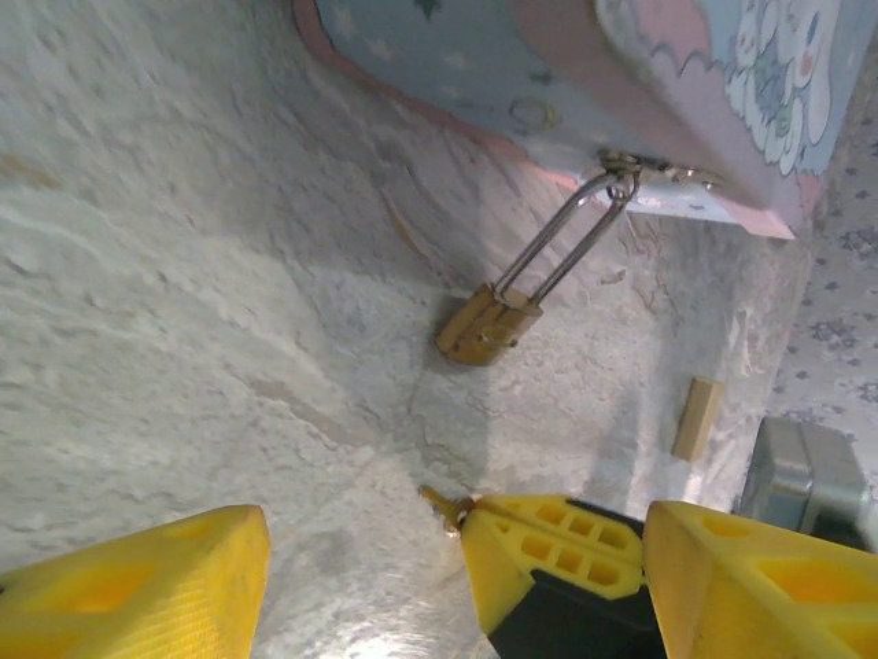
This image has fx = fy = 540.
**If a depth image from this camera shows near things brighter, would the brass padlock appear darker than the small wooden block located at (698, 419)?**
No.

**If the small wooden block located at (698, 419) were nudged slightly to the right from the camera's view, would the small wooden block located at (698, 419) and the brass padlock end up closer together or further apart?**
Further apart.

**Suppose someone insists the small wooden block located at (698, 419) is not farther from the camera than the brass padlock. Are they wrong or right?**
Wrong.

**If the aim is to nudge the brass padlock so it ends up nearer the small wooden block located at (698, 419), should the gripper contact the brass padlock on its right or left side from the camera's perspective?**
Left.

